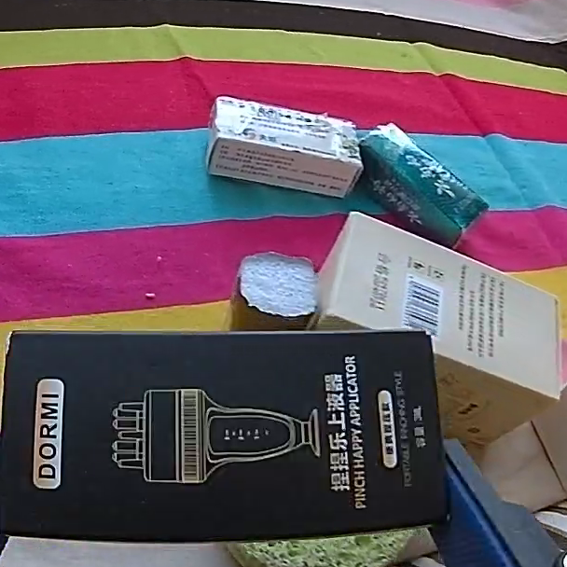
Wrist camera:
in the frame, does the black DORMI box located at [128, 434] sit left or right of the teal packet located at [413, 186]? left
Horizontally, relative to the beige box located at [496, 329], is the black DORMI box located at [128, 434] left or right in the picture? left
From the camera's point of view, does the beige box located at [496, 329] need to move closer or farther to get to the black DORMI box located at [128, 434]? closer
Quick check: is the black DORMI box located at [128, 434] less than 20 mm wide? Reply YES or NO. NO
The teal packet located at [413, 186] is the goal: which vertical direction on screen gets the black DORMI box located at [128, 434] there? up
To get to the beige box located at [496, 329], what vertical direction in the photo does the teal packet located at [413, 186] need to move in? down
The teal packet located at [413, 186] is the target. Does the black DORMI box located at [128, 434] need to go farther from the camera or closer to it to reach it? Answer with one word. farther
